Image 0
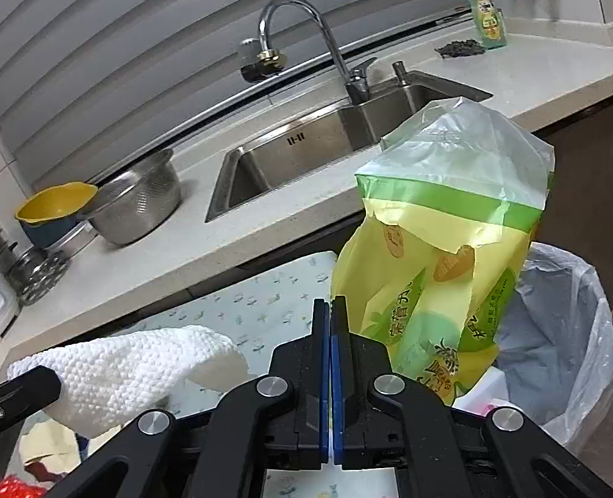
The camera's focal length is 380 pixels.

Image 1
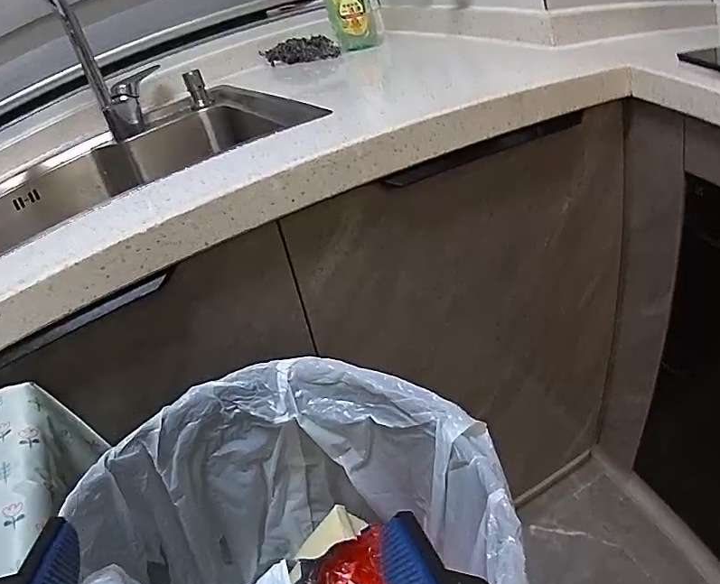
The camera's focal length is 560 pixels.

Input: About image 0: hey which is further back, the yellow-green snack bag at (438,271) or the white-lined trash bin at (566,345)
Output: white-lined trash bin
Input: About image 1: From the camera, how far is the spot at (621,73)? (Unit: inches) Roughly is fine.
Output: 24
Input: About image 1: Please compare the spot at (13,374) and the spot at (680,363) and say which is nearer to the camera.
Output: spot at (13,374)
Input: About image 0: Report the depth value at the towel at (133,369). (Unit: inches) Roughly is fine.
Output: 6
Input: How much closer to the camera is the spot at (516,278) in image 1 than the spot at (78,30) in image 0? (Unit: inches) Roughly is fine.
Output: 6
